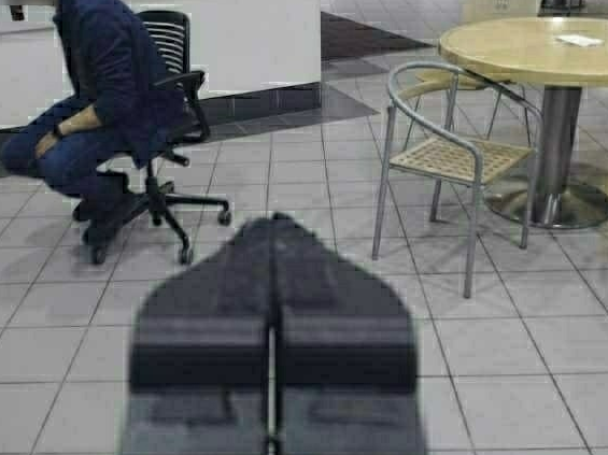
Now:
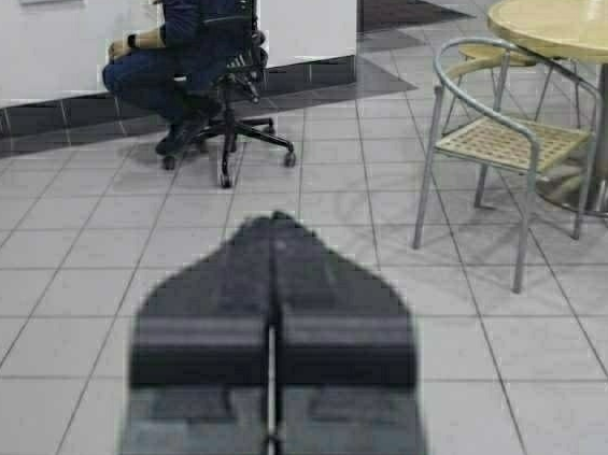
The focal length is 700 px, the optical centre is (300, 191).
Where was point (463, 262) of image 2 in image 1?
[418, 272]
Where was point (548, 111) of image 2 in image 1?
[500, 132]
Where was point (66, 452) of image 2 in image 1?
[40, 449]
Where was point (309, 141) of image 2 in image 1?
[276, 163]
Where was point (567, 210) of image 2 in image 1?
[516, 222]
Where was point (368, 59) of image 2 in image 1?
[333, 86]
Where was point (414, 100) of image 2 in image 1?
[376, 124]
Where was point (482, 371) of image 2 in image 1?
[433, 368]
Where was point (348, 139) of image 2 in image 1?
[313, 160]
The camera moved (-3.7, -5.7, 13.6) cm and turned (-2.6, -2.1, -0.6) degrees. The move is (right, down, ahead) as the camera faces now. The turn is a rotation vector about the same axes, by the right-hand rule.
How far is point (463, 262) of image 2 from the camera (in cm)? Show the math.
Same point in image 1: (418, 272)
Lens distortion: small
With the camera's turn undone = (418, 272) rotated by (2.6, 2.1, 0.6) degrees = (443, 242)
Shift in x = 443 - 463 = -20 px
Pixels from centre = 443 - 300 = 143 px
Depth = (focal length * move right - pixels from centre * move ahead) / shift = (700 * (-3.7) - 143 * 13.6) / (-20) = (-2590 - 1944.8) / (-20) = -4534.8 / (-20) = 226.7 cm
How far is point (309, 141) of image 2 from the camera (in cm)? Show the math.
Same point in image 1: (276, 163)
Lens distortion: small
With the camera's turn undone = (276, 163) rotated by (2.6, 2.1, 0.6) degrees = (302, 131)
Shift in y = 131 - 141 = -10 px
Pixels from centre = 131 - 191 = -60 px
Depth = (focal length * move down - pixels from centre * move ahead) / shift = (700 * (-5.7) - (-60) * 13.6) / (-10) = (-3990 - (-816)) / (-10) = -3174 / (-10) = 317.4 cm
